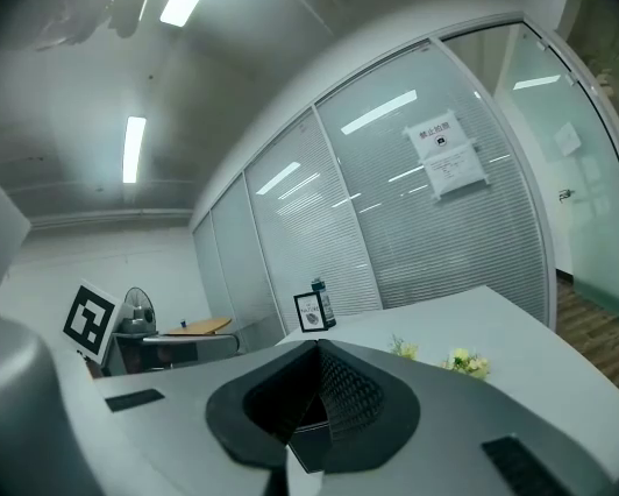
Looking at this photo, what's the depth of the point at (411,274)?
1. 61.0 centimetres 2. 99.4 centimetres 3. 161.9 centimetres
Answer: 2.
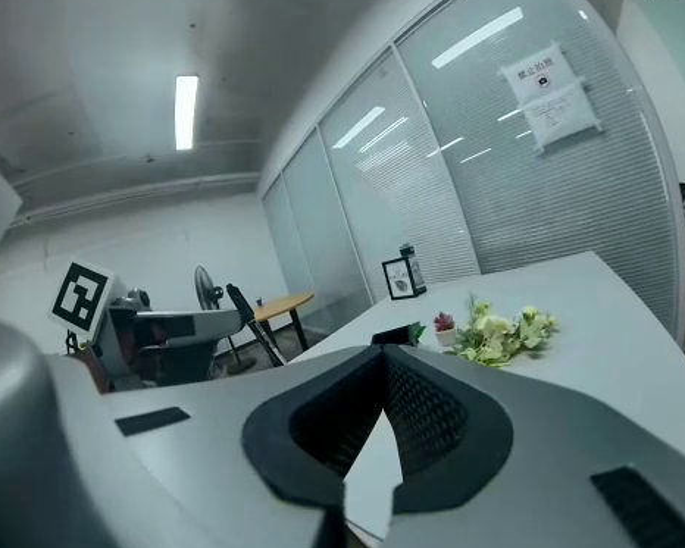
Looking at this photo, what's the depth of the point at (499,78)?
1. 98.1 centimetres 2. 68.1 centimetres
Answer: 2.
